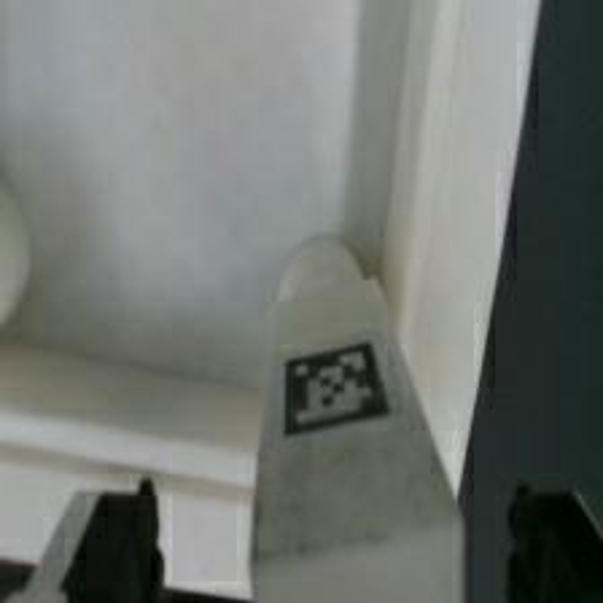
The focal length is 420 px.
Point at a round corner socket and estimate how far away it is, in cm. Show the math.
Position in the image: (321, 259)
Endpoints: (287, 272), (352, 254)
Apparent size = sqrt((352 - 287)**2 + (272 - 254)**2) = 67 px
Actual size ~ 2.1 cm
Depth = focal length * actual size / apparent size = 420 * 2.1 / 67 = 13.2 cm
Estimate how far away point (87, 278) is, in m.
0.140
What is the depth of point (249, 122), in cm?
13.5
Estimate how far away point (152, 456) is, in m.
0.125
